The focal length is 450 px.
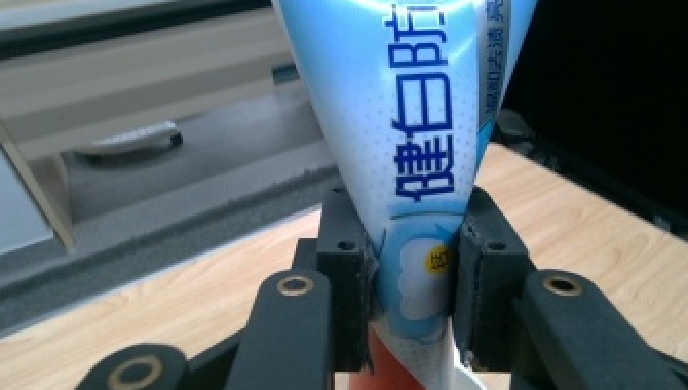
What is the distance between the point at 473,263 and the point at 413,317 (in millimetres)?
20

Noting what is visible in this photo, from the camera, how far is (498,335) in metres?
0.080

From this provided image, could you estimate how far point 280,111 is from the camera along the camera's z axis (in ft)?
7.089

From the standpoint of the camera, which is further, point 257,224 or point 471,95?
point 257,224

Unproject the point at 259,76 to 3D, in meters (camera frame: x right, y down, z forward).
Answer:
(-0.285, -0.403, 1.517)

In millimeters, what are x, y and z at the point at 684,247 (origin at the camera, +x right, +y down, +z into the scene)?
(342, 53, 434)

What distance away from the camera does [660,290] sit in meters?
0.393

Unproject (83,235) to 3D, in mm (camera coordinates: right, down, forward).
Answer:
(-868, 133, 1498)

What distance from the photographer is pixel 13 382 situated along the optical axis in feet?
1.228

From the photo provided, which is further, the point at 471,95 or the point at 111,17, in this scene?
the point at 111,17

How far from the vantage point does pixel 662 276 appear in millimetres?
406

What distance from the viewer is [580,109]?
1.062 metres

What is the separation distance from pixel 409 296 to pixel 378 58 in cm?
4.7

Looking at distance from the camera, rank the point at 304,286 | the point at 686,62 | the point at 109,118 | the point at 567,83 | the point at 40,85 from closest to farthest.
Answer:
1. the point at 304,286
2. the point at 686,62
3. the point at 567,83
4. the point at 40,85
5. the point at 109,118

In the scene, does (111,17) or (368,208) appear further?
(111,17)

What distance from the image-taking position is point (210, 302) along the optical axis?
428 millimetres

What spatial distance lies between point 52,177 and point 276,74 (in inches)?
33.24

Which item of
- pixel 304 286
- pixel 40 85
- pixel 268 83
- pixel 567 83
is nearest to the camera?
pixel 304 286

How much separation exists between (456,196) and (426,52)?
2.7 cm

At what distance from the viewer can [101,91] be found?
129.2cm

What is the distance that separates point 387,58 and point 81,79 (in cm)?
141.7

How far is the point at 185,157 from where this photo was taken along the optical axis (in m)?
1.876

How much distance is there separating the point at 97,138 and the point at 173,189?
0.377m
